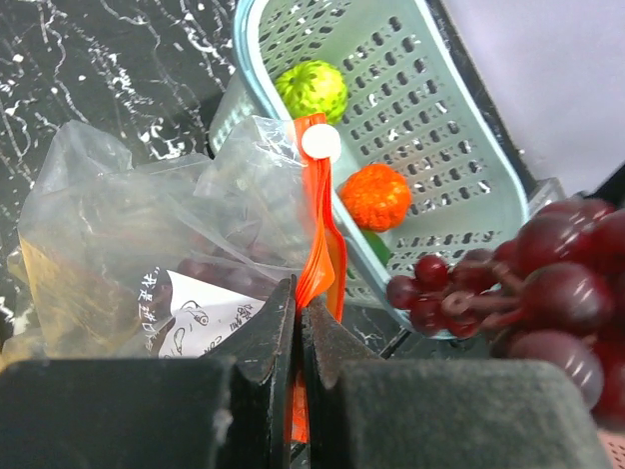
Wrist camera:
How distant is the surface at [402, 65] from the surface at [63, 166], in centimeters?
Answer: 32.2cm
From the camera, how far is the surface at [551, 198], in centimeters?
Answer: 71.5cm
Looking at this photo, is the surface at [266, 17] or the surface at [565, 81] farther from where the picture was taken?
Answer: the surface at [565, 81]
What's the depth of the surface at [63, 166] in this frame, in centimeters?
Answer: 32.6cm
